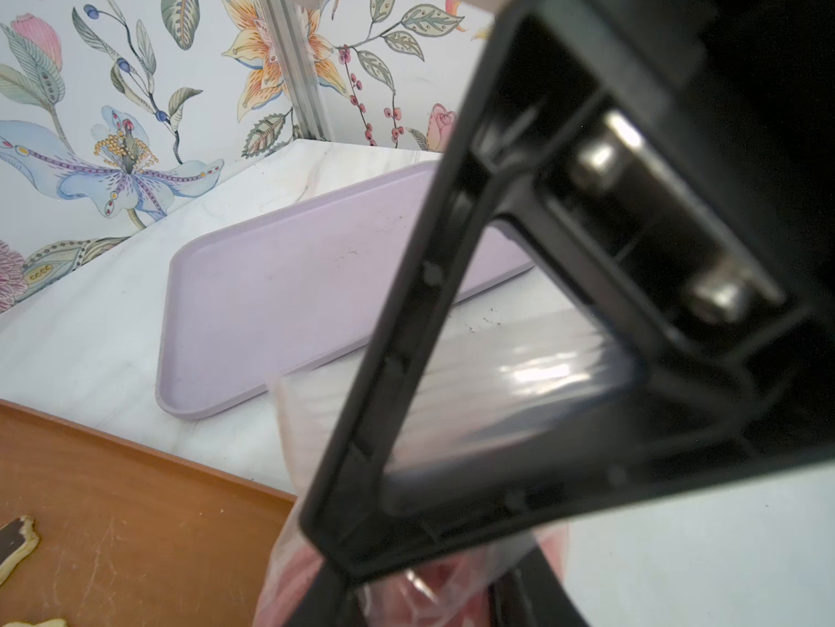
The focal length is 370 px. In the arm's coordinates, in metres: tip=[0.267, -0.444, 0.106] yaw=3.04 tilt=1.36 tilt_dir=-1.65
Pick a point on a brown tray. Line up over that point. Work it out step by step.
Brown tray: pixel (157, 531)
Where the gripper would land: (459, 604)
Gap right in the image ~ -0.151 m
Gap up in the image ~ 0.033 m
Image right, in the arm's axes = (cos(yaw), sin(yaw)) = (cos(3.04), sin(3.04)) = (-0.995, 0.101)
Image up, in the arm's axes = (-sin(yaw), cos(yaw)) = (-0.101, -0.995)
Move = gap right * image right + gap up * image up = -0.151 * (-0.995, 0.101) + 0.033 * (-0.101, -0.995) = (0.147, -0.048) m
New position = tip + move = (0.267, -0.444) + (0.147, -0.048) = (0.414, -0.492) m
Length of the move = sqrt(0.147**2 + (-0.048)**2) = 0.155 m
Already lined up (within 0.02 m)? 0.155 >= 0.02, so no
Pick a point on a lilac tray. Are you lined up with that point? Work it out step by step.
Lilac tray: pixel (278, 288)
Where the gripper would land: (459, 604)
Gap right in the image ~ -0.145 m
Gap up in the image ~ 0.208 m
Image right, in the arm's axes = (cos(yaw), sin(yaw)) = (cos(3.04), sin(3.04)) = (-0.995, 0.101)
Image up, in the arm's axes = (-sin(yaw), cos(yaw)) = (-0.101, -0.995)
Move = gap right * image right + gap up * image up = -0.145 * (-0.995, 0.101) + 0.208 * (-0.101, -0.995) = (0.123, -0.222) m
New position = tip + move = (0.267, -0.444) + (0.123, -0.222) = (0.390, -0.666) m
Length of the move = sqrt(0.123**2 + (-0.222)**2) = 0.254 m
Lined up (within 0.02 m)? 0.254 >= 0.02, so no
